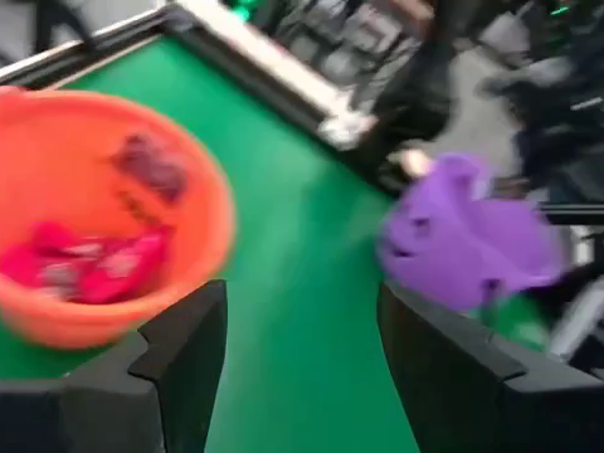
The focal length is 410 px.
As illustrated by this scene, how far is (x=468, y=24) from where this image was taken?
1.750 ft

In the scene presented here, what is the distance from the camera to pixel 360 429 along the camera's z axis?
381mm

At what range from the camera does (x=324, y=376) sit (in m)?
0.393

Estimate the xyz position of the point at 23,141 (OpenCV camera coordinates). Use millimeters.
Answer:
(-186, -57, 256)

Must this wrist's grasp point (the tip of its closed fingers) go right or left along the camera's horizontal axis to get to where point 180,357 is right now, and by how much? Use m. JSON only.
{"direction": "left", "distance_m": 0.021}

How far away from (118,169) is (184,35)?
35.6 centimetres

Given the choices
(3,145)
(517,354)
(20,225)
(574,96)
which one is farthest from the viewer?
(574,96)

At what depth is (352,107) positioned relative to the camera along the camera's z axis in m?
0.690

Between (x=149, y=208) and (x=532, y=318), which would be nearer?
(x=149, y=208)

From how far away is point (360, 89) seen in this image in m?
0.731

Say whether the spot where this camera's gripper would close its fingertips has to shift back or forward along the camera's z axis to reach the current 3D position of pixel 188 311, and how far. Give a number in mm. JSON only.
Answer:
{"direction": "back", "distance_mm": 28}

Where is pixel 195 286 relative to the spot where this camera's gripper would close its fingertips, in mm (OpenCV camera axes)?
(-62, 14, 116)

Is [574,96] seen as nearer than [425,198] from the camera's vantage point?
Yes

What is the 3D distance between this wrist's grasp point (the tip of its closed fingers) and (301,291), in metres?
0.333

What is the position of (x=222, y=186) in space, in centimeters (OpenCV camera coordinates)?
(-5.6, -2.8, 28.2)

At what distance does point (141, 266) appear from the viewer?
30.0 centimetres

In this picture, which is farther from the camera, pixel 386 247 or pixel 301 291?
pixel 386 247

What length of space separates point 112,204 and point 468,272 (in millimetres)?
357

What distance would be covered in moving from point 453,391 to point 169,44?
617 millimetres

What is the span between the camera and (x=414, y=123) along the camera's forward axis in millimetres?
556

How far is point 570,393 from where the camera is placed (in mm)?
50

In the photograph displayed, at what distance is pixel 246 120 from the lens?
22.12 inches

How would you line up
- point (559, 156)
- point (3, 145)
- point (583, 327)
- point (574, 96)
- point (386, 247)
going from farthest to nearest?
point (583, 327), point (386, 247), point (559, 156), point (574, 96), point (3, 145)

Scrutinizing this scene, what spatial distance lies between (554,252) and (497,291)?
94 millimetres

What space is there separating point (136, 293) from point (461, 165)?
0.408 metres

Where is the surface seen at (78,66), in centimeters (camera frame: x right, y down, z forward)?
(-25.9, -18.6, 45.3)

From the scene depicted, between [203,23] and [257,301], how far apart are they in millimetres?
455
